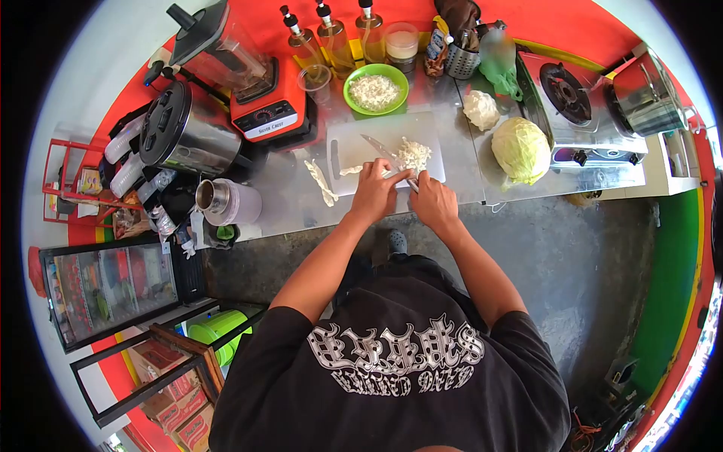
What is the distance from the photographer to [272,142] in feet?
2.176

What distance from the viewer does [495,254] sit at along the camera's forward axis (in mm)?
1352

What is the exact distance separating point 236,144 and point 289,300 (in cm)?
48.6

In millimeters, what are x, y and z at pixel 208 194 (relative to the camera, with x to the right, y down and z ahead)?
(-420, -86, 464)

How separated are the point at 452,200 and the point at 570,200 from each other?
1.482m

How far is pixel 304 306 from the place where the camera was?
0.350 meters

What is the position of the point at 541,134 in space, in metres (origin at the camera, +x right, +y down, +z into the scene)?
(0.431, -0.244, 0.449)

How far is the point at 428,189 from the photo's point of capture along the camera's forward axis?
1.529ft

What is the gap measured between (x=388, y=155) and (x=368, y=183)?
0.356 ft

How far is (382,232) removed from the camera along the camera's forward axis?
136.5 centimetres

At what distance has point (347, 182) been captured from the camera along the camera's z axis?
24.04 inches

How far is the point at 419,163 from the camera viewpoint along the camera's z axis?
57.7cm

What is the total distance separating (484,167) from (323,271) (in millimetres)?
519

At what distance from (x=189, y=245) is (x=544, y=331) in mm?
2280

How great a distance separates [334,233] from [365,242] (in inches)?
35.93

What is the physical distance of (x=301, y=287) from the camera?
36.4 cm

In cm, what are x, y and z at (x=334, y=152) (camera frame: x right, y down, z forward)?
(-11.4, -21.1, 61.2)

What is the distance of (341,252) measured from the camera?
1.434 feet
